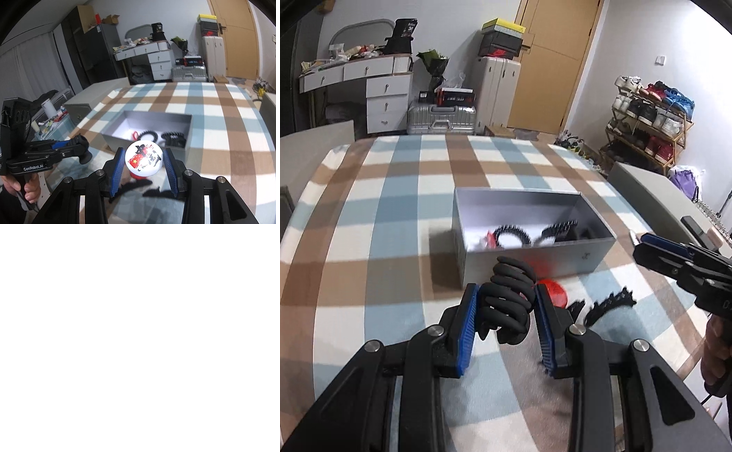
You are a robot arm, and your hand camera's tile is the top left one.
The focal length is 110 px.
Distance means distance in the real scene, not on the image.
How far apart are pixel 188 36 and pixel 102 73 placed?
1792 millimetres

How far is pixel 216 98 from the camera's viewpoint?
0.351 meters

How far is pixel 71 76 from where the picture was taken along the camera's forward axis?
2687mm

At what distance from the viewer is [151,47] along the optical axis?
1.508m

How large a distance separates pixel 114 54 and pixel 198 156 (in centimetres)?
209.9

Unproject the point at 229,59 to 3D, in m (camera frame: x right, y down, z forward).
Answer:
(1.600, -0.989, 1.380)

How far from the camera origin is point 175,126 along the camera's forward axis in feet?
0.835

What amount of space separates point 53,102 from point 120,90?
1.360 m

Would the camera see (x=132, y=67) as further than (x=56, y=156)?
Yes

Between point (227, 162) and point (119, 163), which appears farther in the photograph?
point (227, 162)

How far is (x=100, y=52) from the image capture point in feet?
6.156

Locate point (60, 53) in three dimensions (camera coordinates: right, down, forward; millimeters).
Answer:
(-2212, -1699, 2337)

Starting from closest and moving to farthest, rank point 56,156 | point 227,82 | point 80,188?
point 80,188
point 56,156
point 227,82

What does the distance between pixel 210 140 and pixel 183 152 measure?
0.113 meters

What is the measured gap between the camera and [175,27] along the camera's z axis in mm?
1510

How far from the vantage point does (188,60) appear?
4.007 ft

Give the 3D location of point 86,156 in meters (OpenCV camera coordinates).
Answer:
(-0.096, 0.079, 0.180)

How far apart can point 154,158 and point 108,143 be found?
16.8cm

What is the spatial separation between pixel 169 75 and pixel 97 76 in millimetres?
1512

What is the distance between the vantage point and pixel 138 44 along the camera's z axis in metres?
1.655

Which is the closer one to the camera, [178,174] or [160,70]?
[178,174]

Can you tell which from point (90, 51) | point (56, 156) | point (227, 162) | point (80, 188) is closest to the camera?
point (80, 188)
